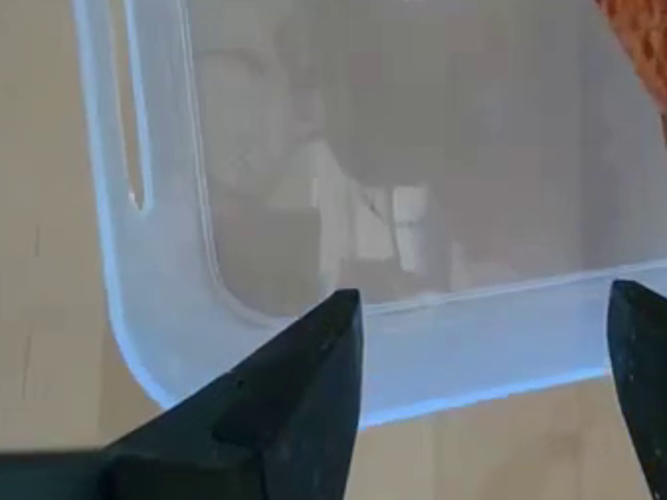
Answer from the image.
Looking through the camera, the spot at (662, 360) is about 0.08 m away.
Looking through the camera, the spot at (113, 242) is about 0.18 m away.
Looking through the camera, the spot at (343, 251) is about 0.19 m away.
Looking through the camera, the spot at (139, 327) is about 0.18 m away.
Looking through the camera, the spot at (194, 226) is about 0.18 m away.
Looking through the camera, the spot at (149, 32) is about 0.18 m away.
